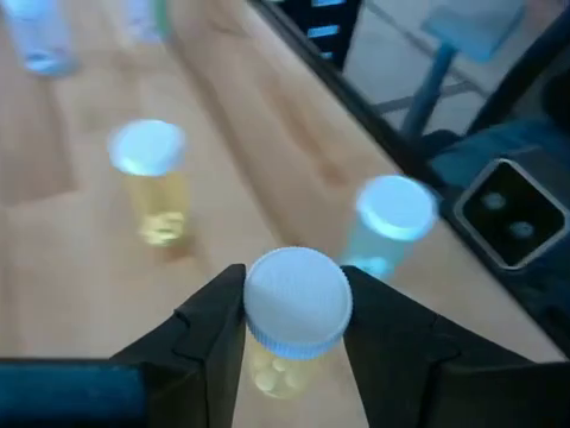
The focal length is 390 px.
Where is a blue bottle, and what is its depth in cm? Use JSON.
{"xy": [36, 21], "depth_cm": 24.7}
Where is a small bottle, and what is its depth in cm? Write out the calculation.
Position in the image: (297, 293)
Edge pixels: (247, 322), (348, 322)
Size in the image = 348 - 247 = 101 px
Actual size ~ 2.3 cm
Distance = focal length * actual size / size in the image = 390 * 2.3 / 101 = 8.9 cm
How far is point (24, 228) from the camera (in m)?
0.20
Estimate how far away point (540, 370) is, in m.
0.04
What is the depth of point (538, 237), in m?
0.17
